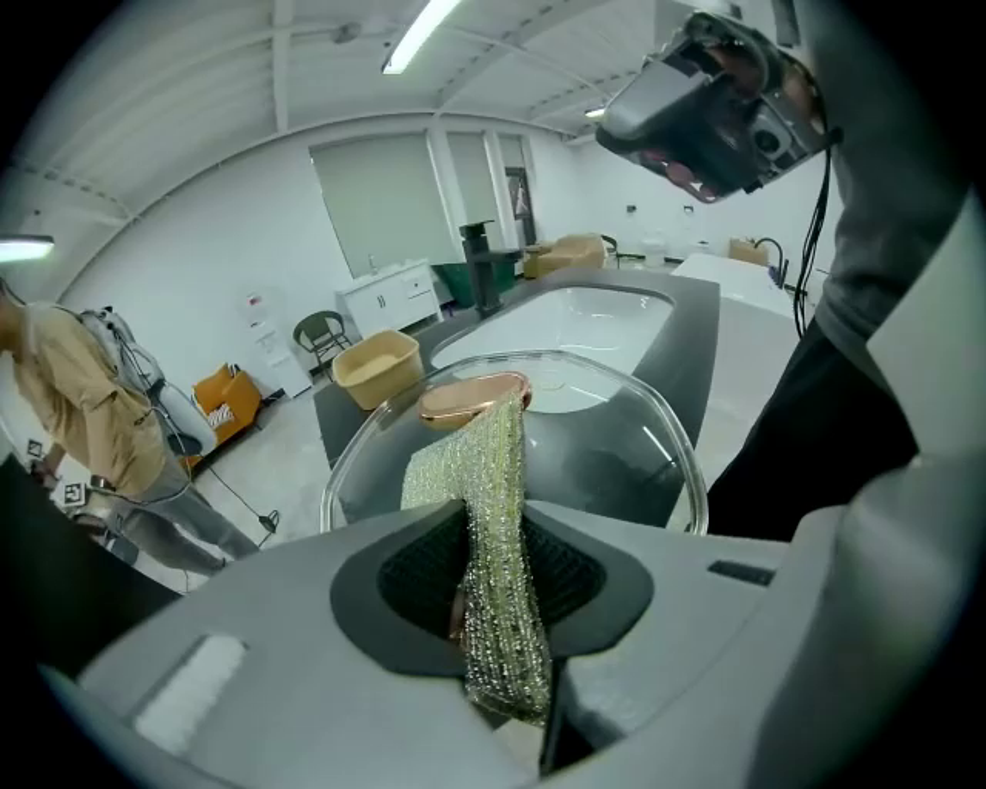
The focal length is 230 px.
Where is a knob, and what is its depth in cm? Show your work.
Location: (475, 396)
Edge pixels: (419, 415), (530, 385)
Size in the image = sqrt((530 - 419)**2 + (415 - 385)**2) = 115 px
Real size ~ 7.2 cm
Depth = focal length * real size / size in the image = 230 * 7.2 / 115 = 14.4 cm
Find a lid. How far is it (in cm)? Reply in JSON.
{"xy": [617, 464], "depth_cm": 16.2}
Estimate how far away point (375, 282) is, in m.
2.180
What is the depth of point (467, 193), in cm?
289.1
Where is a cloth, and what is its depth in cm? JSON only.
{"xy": [496, 526], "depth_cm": 8.2}
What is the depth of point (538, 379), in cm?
27.0
